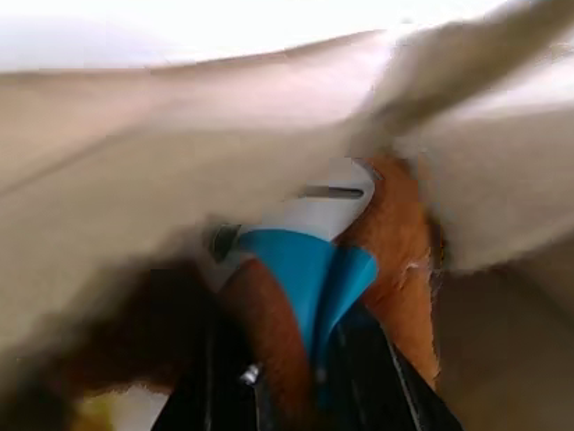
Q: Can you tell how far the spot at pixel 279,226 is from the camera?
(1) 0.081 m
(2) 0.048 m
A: 1
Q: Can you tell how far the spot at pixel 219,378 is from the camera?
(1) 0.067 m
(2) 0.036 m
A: 1
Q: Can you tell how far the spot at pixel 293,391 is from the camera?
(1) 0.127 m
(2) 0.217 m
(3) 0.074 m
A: 3
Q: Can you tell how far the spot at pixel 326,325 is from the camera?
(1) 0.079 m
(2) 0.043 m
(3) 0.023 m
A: 1
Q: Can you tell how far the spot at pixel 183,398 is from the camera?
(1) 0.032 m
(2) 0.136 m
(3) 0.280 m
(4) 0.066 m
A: 4
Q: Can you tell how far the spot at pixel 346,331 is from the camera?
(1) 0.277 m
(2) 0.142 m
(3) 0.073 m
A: 3
